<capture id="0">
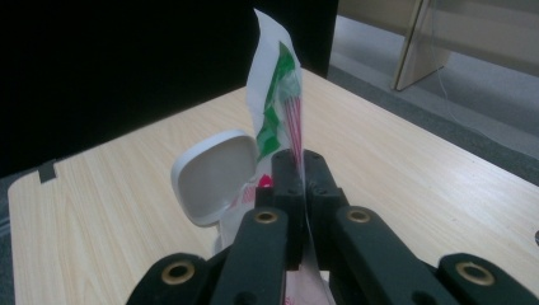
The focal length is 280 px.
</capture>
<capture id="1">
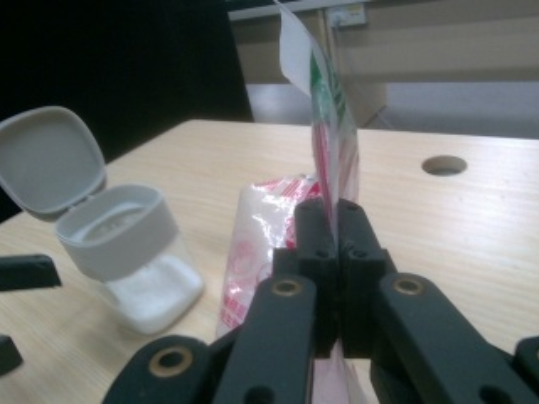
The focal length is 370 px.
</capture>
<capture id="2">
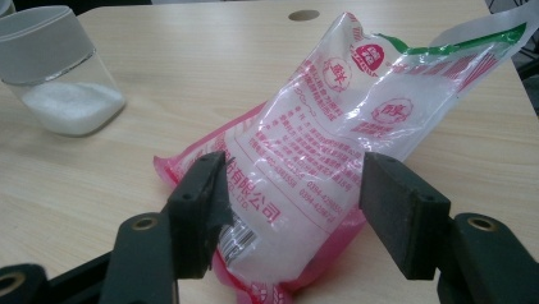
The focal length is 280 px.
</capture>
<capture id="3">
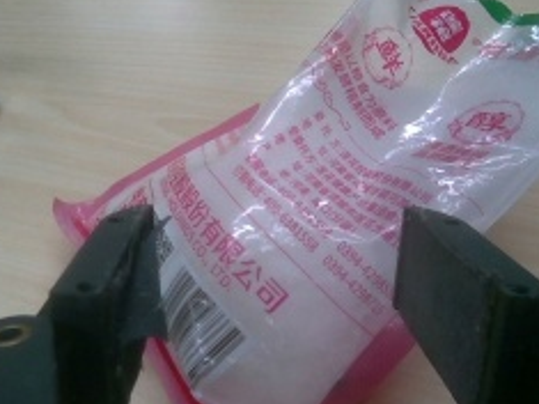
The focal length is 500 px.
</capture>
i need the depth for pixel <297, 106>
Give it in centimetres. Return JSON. {"answer_cm": 15}
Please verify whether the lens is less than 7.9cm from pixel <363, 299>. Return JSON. {"answer": false}
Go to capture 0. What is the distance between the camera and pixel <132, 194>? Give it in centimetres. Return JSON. {"answer_cm": 40}
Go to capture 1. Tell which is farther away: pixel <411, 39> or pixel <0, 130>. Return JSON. {"answer": "pixel <411, 39>"}
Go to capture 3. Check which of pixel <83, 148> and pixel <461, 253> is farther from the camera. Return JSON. {"answer": "pixel <83, 148>"}
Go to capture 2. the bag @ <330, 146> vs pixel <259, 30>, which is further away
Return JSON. {"answer": "pixel <259, 30>"}
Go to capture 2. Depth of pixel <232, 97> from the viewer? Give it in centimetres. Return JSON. {"answer_cm": 30}
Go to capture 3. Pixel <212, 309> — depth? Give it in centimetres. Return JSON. {"answer_cm": 13}
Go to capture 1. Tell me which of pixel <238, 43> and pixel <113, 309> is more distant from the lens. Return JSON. {"answer": "pixel <238, 43>"}
